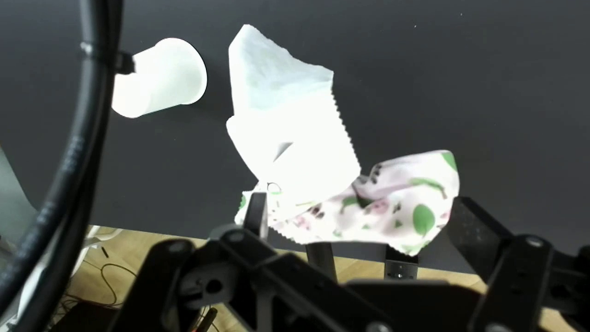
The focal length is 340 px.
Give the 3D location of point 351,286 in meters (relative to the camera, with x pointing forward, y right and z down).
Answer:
(0.096, 0.016, 0.034)

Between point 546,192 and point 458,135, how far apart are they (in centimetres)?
13.0

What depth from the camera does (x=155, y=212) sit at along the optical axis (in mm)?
616

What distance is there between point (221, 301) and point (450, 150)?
0.38 meters

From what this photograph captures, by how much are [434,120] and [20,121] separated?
691mm

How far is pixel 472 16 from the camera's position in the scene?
35.5cm

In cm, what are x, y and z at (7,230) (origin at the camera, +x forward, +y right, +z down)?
(132.4, -113.2, 24.5)

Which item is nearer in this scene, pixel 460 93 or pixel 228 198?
pixel 460 93

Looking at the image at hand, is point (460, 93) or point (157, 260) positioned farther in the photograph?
point (460, 93)

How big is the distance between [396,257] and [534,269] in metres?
0.42

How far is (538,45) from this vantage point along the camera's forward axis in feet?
1.15

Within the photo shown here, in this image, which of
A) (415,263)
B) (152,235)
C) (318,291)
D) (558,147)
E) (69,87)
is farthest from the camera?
(152,235)

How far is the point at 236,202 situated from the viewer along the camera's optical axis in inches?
21.83

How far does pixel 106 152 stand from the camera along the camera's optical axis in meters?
0.58

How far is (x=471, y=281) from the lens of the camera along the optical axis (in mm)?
1238

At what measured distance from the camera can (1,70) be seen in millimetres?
564

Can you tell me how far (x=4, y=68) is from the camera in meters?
0.56
